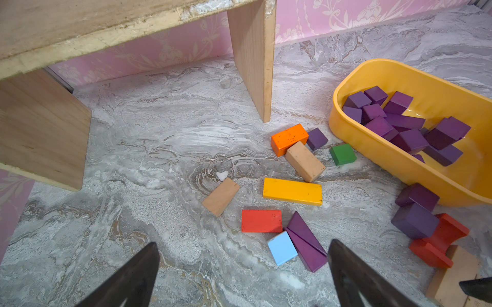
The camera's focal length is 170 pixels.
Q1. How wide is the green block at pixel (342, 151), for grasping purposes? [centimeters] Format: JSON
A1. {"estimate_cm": 3}

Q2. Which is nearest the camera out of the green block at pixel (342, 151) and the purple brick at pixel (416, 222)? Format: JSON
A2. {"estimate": "purple brick"}

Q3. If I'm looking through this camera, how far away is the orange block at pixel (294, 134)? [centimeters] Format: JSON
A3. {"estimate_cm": 30}

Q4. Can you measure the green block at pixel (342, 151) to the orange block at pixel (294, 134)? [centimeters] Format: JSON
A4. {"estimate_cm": 8}

